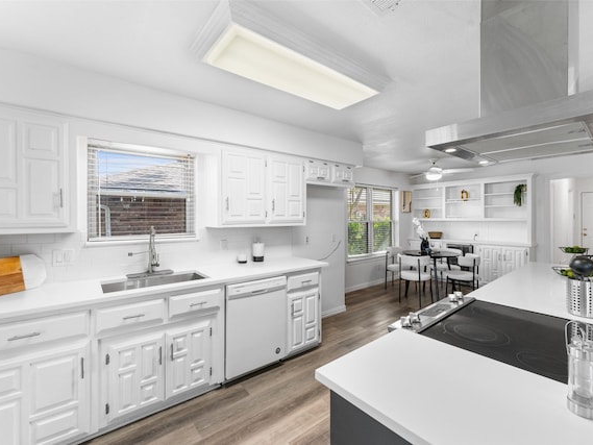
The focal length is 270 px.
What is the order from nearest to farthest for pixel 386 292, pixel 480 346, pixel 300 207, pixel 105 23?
pixel 480 346 < pixel 105 23 < pixel 300 207 < pixel 386 292

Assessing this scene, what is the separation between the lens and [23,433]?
1517mm

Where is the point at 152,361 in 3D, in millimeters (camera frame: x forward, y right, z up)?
(1937, -1055, -1015)

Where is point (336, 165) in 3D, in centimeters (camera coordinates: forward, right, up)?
(376, 54, 79)

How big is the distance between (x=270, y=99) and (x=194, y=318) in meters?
2.05

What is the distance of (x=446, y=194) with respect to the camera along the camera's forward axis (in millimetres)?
6445

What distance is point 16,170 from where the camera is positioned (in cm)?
173

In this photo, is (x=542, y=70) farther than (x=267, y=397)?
No

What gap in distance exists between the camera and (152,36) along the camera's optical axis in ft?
5.43

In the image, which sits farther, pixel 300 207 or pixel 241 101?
pixel 300 207

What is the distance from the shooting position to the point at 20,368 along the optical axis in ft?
4.94

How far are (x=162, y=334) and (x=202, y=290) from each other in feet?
1.37

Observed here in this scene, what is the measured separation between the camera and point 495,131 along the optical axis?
1.26m

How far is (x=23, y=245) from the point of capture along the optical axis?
1.94 m

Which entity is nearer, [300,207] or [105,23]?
[105,23]

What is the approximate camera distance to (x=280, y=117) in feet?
9.72

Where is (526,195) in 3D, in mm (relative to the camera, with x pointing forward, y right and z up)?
(5213, 4283, 503)

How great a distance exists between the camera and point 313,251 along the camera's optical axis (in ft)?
13.0

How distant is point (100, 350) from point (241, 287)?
3.51 ft

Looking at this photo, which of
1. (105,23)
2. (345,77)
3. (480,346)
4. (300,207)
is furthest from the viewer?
(300,207)

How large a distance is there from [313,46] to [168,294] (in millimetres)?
1975

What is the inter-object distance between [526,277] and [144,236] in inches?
141

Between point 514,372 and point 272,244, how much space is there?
8.69 feet
